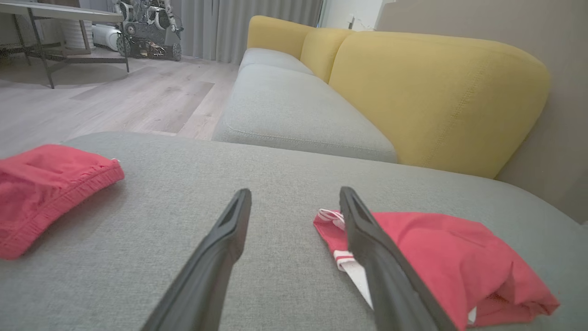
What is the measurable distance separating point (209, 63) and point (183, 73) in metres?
0.86

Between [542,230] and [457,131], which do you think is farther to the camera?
[457,131]

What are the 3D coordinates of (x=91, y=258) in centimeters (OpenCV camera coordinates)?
(-17.9, 7.3, 19.0)

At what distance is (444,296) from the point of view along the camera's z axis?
0.18m

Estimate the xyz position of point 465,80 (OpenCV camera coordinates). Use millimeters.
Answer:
(438, -243, 559)

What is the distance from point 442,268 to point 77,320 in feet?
0.97

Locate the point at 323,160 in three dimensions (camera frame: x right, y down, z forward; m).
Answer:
(0.056, -0.029, 0.435)

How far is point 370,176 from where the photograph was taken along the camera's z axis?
409mm

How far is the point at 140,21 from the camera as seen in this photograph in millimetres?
2562

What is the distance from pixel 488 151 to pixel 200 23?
12.068 ft

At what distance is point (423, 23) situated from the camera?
115.4 cm

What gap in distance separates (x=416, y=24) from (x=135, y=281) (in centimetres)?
160.0

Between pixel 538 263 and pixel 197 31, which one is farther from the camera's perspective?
pixel 197 31

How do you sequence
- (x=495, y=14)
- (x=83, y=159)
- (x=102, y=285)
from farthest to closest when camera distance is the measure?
(x=495, y=14) → (x=83, y=159) → (x=102, y=285)

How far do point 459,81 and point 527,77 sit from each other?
0.16m

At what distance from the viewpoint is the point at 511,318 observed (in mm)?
210

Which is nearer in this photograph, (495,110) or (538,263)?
(538,263)

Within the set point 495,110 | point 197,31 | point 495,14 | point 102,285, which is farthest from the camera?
point 197,31

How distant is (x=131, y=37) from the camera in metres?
2.43

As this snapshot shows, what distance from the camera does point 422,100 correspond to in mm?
675

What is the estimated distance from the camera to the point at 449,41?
0.66 meters

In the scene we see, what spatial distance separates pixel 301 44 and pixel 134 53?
1.92m

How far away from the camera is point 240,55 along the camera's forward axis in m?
3.34
